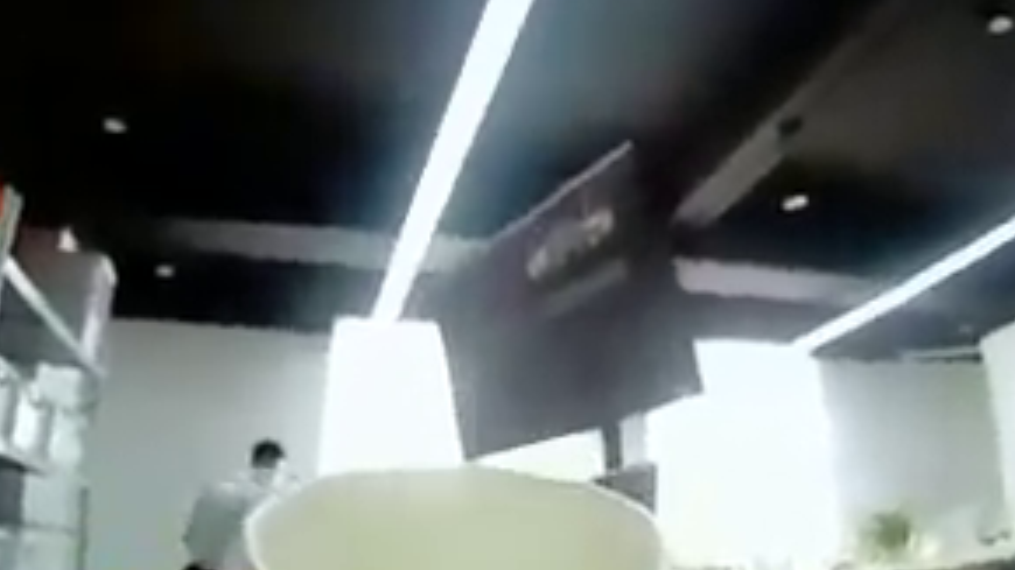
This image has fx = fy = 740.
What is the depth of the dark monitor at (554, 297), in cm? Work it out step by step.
Actual size: about 36.6 cm
Edges: (532, 210), (587, 427)
Size in the image = sqrt((587 - 532)^2 + (427 - 210)^2) = 224 px
Distance from the camera = focal length * actual size / size in the image = 740 * 36.6 / 224 = 120.9 cm
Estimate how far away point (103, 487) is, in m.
4.643
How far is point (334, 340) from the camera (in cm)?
553.2
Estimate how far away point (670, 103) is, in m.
3.530
